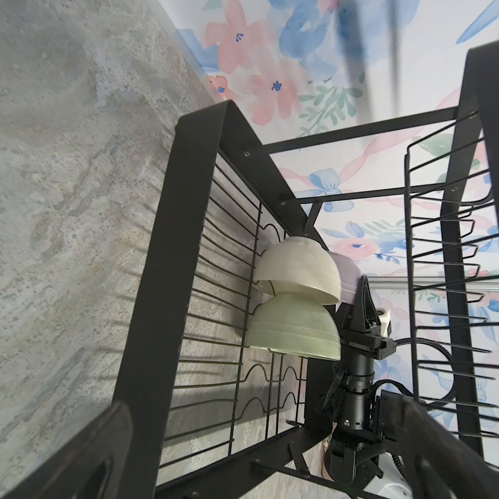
In the photo, does the racked cream bowl at column 297, row 270 appear to the left of the hand?
(a) No
(b) Yes
a

Should the jaws be shifted right to match up with the pale green bowl at column 292, row 329?
(a) Yes
(b) No
a

how far is the pale green bowl at column 292, row 329 in front of gripper along the direction its pointing
(a) 0.098 m
(b) 0.160 m
b

If I'm looking through this camera, how far away is the racked cream bowl at column 297, row 270?
(a) 0.195 m
(b) 0.303 m
b

